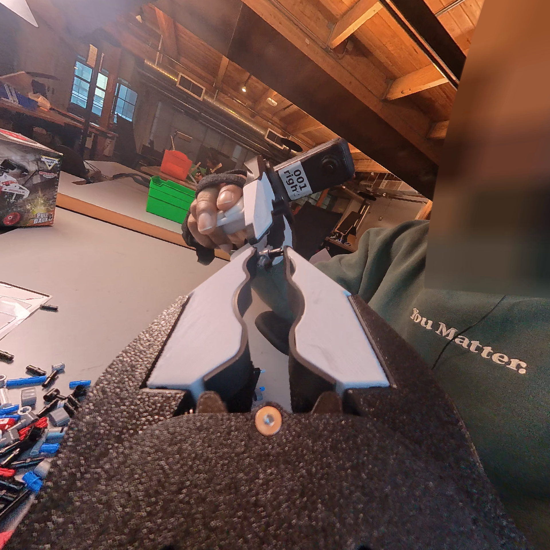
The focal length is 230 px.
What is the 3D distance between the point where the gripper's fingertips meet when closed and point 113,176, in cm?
106.8

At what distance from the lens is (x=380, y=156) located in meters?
4.390

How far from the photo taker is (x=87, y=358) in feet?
0.806

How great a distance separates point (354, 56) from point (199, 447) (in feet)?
16.263

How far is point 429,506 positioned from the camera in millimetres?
41

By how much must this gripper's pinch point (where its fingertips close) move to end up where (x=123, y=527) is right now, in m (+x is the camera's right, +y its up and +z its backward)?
(-0.025, -0.056, 0.114)

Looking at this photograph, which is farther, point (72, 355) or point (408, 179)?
point (408, 179)

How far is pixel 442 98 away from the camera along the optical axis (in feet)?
11.890

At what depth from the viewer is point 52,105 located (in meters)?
3.258

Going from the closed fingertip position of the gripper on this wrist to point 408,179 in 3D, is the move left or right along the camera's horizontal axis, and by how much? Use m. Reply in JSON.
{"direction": "right", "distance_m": 2.737}

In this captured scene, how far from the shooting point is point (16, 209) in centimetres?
39.1

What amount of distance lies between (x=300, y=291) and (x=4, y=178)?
52.8 centimetres

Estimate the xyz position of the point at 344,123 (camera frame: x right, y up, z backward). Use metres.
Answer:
(1.189, 2.595, -3.948)

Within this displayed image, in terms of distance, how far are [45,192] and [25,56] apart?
14.237 ft

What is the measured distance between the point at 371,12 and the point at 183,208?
346.2cm

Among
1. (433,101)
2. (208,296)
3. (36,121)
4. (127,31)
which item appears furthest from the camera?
(127,31)

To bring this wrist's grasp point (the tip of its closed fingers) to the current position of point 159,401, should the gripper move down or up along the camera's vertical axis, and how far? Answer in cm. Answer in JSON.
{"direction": "down", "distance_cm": 4.7}

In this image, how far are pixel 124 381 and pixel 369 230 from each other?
43.5 centimetres

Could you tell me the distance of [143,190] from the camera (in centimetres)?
99.6

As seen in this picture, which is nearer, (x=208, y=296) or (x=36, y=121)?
(x=208, y=296)

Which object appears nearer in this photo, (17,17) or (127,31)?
(17,17)

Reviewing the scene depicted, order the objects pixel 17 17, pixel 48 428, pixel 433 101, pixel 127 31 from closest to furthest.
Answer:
1. pixel 48 428
2. pixel 17 17
3. pixel 433 101
4. pixel 127 31

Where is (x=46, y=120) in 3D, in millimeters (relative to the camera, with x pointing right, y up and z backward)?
(-2607, 1762, -2630)

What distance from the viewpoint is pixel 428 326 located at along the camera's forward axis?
0.988 feet

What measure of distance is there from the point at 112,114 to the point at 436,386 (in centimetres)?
604.7

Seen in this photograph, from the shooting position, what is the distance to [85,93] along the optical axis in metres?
3.935

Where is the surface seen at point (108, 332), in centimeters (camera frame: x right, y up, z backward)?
(-20.8, -7.2, -28.8)
